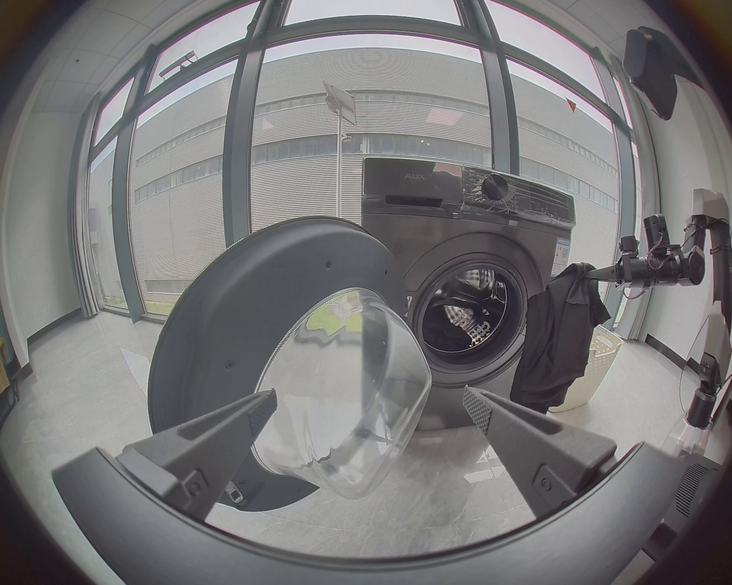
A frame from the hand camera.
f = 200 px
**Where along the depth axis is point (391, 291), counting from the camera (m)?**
0.342 m

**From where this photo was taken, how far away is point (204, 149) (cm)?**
83.0 cm

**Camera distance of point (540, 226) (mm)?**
381 mm

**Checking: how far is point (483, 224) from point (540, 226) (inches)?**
6.8 in

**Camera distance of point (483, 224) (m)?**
0.393 m

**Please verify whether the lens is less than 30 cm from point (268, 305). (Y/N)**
Y

